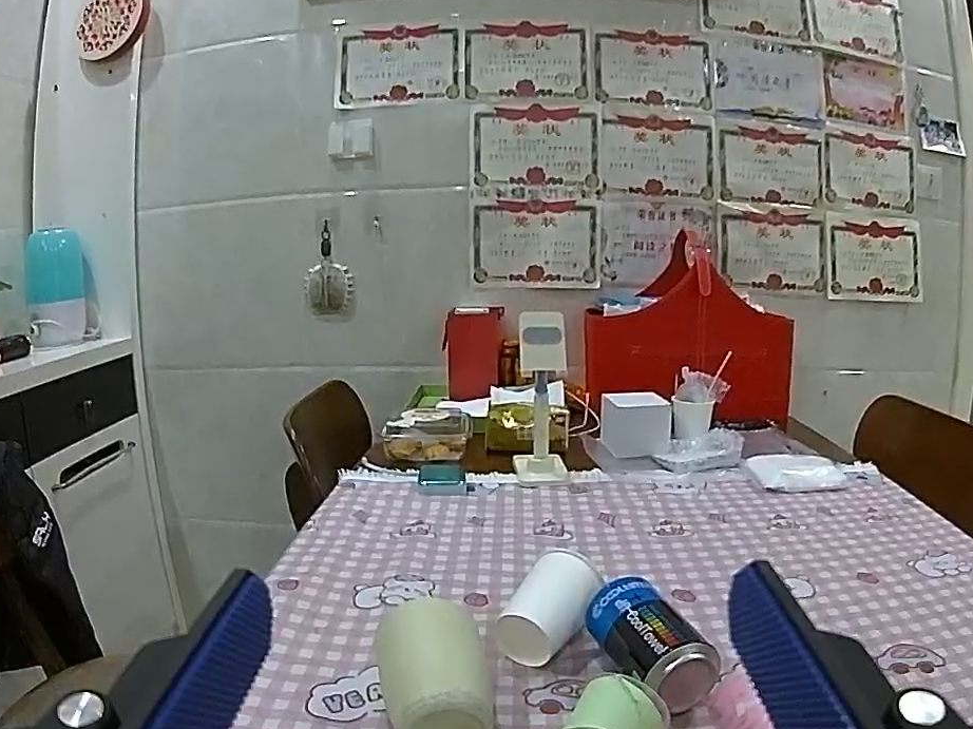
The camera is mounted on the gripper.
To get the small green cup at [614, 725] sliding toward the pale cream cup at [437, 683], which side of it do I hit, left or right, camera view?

right

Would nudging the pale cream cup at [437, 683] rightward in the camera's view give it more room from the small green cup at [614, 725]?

no

